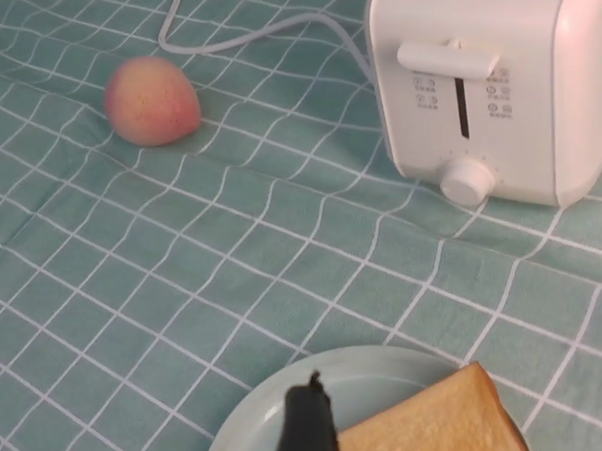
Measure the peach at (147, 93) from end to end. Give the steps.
Physical size ≈ 7.5 cm
Edge pixels: (135, 57), (164, 144)
Size in the image = sqrt((164 - 135)^2 + (144 - 57)^2) = 92 px
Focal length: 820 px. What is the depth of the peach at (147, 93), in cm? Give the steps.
Distance from the camera = focal length * physical size / size in the image = 820 * 7.5 / 92 = 66.8 cm
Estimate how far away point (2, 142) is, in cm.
79.6
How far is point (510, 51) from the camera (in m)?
0.44
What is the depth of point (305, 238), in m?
0.59
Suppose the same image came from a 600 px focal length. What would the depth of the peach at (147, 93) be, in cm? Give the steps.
Distance from the camera = focal length * physical size / size in the image = 600 * 7.5 / 92 = 48.9 cm
